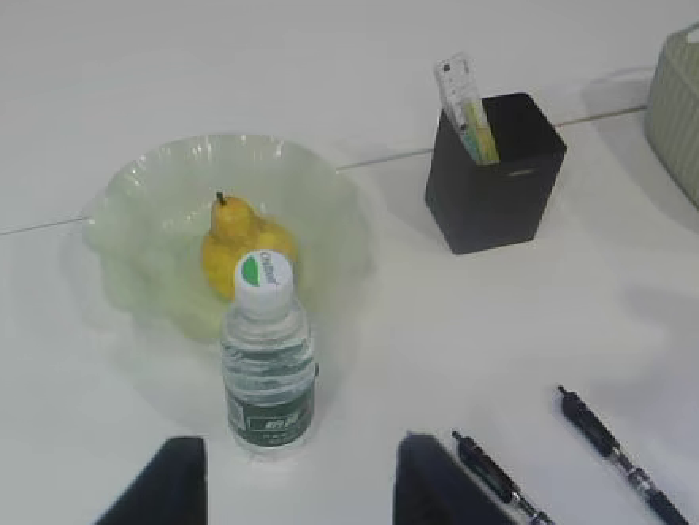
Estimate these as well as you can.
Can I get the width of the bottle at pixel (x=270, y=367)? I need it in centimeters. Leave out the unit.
5.3

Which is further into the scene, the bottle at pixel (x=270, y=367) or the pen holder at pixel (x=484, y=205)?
pen holder

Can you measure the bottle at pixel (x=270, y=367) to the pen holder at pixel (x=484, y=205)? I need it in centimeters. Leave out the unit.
25.4

